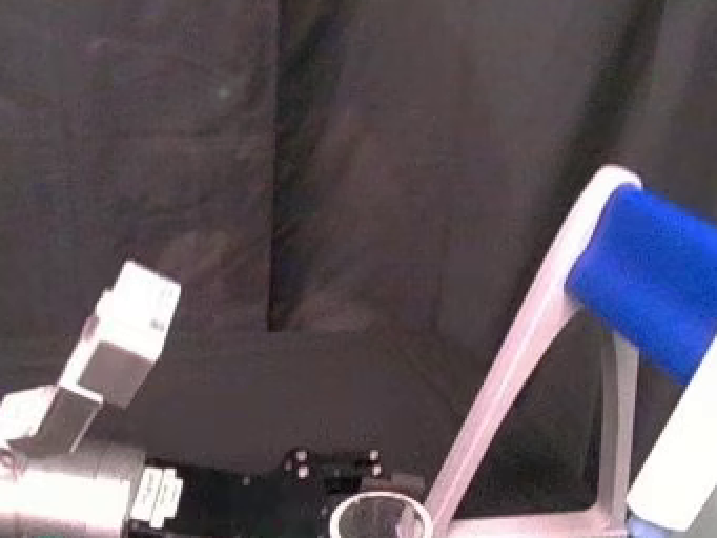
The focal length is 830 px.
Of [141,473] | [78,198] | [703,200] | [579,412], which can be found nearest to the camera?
[141,473]

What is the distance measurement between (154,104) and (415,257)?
0.304 metres

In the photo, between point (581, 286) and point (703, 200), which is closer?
point (581, 286)

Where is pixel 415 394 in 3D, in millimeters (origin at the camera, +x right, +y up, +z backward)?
(53, -119, -781)

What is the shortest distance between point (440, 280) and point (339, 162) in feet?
0.564

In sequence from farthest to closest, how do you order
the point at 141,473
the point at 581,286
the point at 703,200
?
1. the point at 703,200
2. the point at 581,286
3. the point at 141,473

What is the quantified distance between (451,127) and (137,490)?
0.529m

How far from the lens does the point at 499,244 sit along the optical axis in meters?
0.871

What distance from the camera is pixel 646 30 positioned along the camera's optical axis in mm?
801

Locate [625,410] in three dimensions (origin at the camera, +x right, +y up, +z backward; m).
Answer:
(0.178, -0.096, -0.557)

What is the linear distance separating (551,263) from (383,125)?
34.0 cm

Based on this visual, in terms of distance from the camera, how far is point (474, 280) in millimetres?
887

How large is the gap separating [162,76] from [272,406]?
0.303 meters

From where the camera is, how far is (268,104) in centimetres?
76.3

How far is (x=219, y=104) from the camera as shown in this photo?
2.463 feet

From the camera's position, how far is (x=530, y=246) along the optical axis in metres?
0.869

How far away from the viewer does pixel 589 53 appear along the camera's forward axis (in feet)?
2.640

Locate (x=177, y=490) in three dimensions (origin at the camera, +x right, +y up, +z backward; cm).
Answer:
(-9.0, -11.1, -40.1)

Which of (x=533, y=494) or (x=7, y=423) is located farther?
(x=533, y=494)

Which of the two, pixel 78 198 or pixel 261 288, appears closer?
pixel 78 198

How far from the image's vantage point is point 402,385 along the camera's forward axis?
79.1cm

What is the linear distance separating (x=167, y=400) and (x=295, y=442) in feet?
0.410

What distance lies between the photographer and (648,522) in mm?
360
